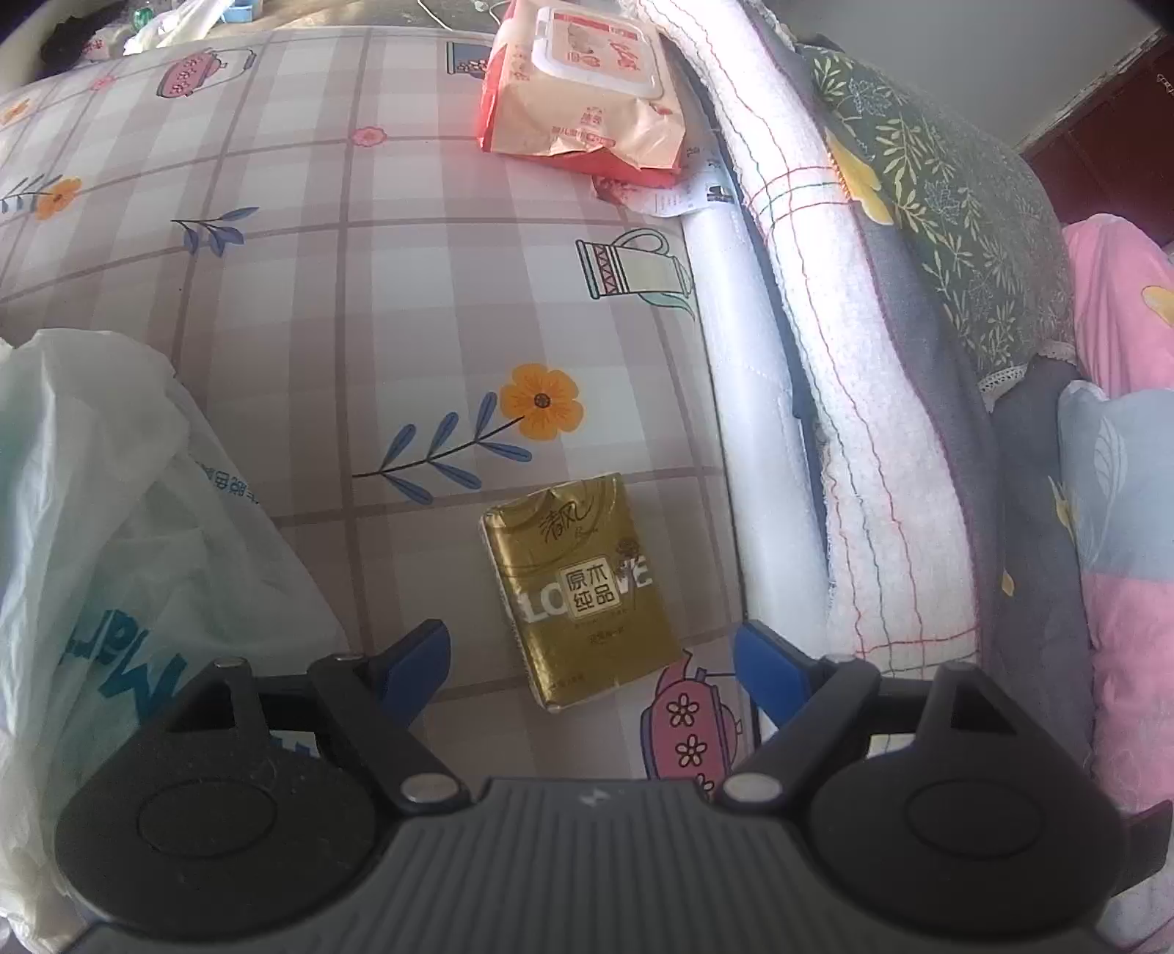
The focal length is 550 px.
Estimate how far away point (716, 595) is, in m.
0.239
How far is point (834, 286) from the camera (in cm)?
23.2
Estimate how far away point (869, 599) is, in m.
0.215
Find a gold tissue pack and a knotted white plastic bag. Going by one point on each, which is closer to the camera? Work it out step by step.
Gold tissue pack: pixel (580, 594), depth ~ 18.9 cm
Knotted white plastic bag: pixel (144, 564), depth ~ 10.5 cm
Compare the depths: 10.5 < 18.9
Closer to the camera: knotted white plastic bag
